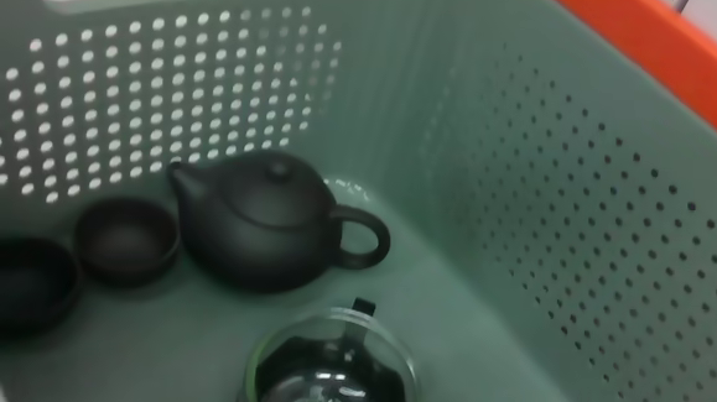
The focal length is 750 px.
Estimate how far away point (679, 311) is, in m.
0.326
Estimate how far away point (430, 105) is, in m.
0.399
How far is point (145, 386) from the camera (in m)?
0.329
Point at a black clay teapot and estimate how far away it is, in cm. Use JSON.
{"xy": [260, 215], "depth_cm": 35.0}
